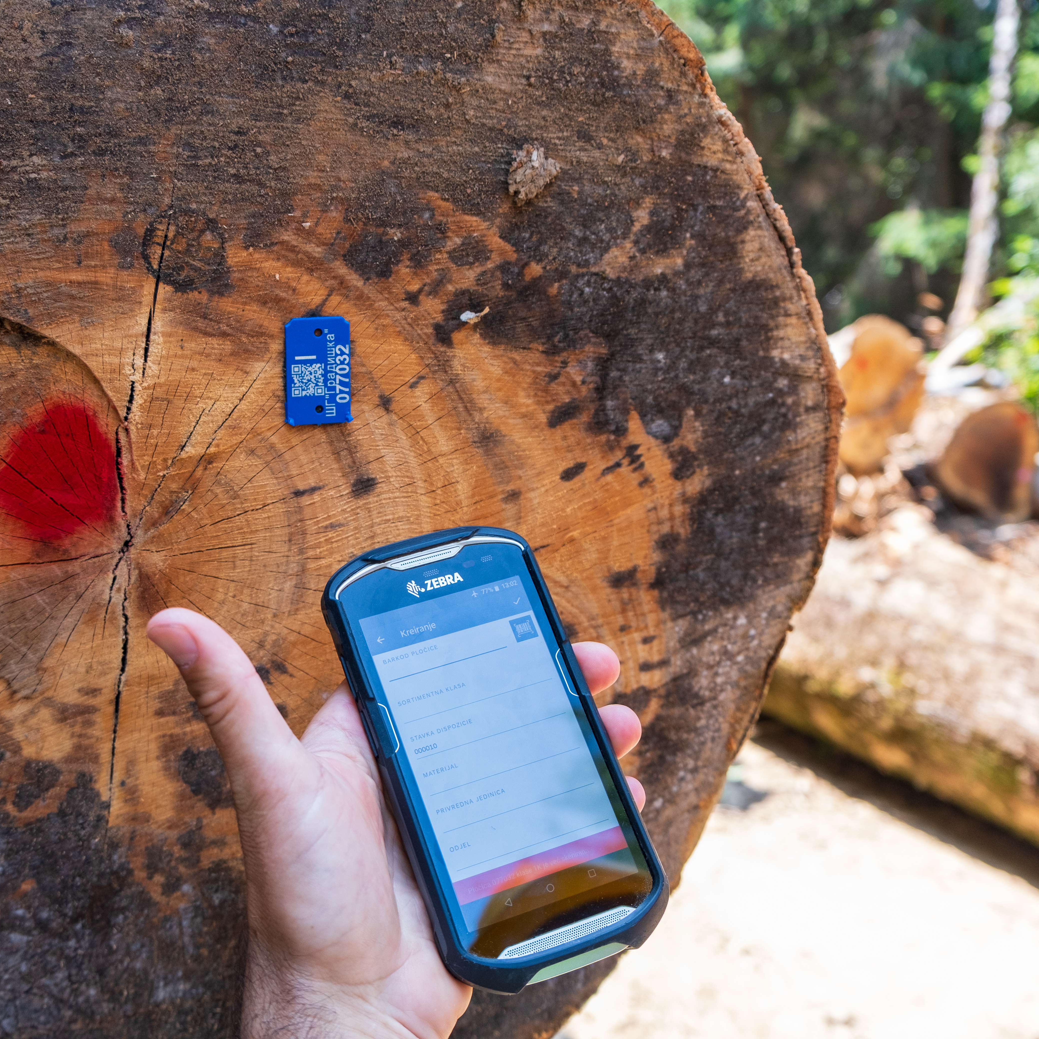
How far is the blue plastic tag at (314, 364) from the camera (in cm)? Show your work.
Endpoints: (315, 316), (319, 424)
Actual size: about 3.8 cm
Size in the image = sqrt((319 - 315)^2 + (424 - 316)^2) = 108 px
Focal length: about 1290 px
Distance = focal length * actual size / size in the image = 1290 * 3.8 / 108 = 45.4 cm
